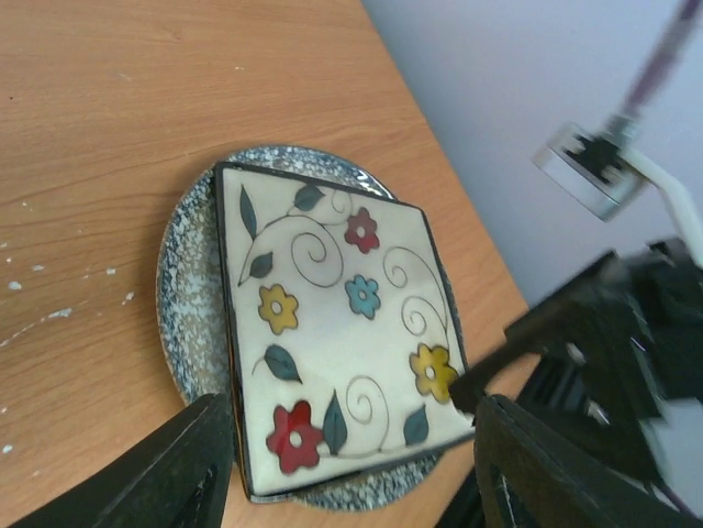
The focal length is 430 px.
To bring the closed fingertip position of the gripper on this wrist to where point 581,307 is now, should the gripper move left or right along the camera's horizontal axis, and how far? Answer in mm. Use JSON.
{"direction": "right", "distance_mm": 76}

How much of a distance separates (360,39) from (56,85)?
36.1cm

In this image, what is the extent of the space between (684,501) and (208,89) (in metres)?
0.720

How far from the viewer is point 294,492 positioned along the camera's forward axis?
9.24 inches

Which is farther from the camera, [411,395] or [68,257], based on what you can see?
[411,395]

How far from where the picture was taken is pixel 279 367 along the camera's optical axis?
26.6 cm

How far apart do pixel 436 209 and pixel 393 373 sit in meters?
0.230

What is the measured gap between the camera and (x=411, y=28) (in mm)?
574

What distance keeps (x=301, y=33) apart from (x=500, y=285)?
36.3 centimetres

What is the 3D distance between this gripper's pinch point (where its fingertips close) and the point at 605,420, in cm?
10.3

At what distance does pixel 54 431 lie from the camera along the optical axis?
20.6 cm

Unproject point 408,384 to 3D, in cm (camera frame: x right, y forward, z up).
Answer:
(4.6, 33.2, -9.2)

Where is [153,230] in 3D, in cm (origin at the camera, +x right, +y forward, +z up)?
(-12.4, 27.3, 2.2)

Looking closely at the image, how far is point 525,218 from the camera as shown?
1.846ft

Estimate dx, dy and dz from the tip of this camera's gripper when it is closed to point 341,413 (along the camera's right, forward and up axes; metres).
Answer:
(-0.006, 0.187, -0.062)

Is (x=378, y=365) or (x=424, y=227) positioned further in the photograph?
(x=424, y=227)

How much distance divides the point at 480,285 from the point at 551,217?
14.5cm

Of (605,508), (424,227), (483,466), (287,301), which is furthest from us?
(424,227)

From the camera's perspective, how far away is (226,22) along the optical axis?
1.256 feet

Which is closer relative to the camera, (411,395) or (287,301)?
(287,301)

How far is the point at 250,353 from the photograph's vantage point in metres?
0.252

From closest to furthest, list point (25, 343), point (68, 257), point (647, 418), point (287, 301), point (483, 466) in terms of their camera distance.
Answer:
point (483, 466) → point (647, 418) → point (25, 343) → point (68, 257) → point (287, 301)

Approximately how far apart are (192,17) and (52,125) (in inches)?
6.66

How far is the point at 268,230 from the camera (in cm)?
30.3

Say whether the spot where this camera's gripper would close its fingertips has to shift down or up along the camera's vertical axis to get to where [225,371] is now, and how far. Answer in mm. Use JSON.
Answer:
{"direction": "down", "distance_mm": 28}

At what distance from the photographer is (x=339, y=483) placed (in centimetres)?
25.3

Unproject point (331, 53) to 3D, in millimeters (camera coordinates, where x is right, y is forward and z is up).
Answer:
(-18, 469, 232)
